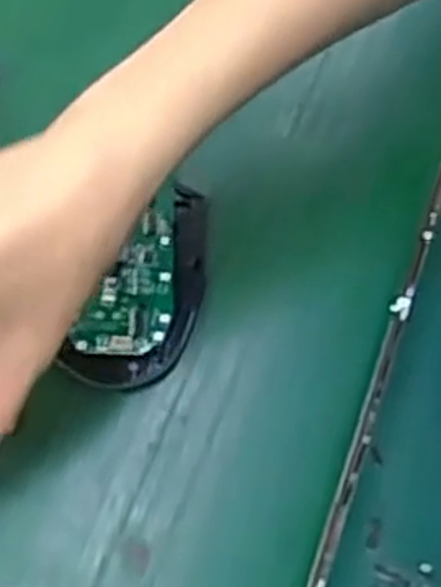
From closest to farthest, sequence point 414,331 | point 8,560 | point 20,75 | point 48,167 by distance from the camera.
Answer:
point 48,167 < point 8,560 < point 414,331 < point 20,75

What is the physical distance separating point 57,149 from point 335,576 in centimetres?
18.1

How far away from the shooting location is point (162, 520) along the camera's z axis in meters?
0.363

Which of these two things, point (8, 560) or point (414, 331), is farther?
point (414, 331)

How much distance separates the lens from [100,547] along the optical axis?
0.358 m

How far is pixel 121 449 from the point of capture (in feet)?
1.230

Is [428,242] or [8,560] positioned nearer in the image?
[8,560]

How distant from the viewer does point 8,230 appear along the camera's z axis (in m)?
0.291

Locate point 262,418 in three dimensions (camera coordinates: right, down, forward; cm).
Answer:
(2.0, 6.0, 47.8)

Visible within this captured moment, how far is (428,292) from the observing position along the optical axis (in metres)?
0.414

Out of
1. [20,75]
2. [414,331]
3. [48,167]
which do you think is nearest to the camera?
[48,167]

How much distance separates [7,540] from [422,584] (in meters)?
0.148

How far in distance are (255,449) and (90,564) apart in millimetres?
134

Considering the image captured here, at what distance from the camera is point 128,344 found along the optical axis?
0.384m

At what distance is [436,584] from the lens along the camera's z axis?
1.182 feet

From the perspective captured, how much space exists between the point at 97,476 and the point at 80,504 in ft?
0.039

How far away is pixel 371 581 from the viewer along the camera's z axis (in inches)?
14.11

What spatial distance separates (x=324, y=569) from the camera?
0.366m

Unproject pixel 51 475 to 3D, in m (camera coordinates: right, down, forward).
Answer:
(-0.064, 0.068, 0.367)

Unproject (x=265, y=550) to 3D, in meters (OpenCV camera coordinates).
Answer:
(0.019, 0.112, 0.442)

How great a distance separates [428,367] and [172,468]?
0.111 meters

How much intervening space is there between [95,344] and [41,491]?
0.059 metres
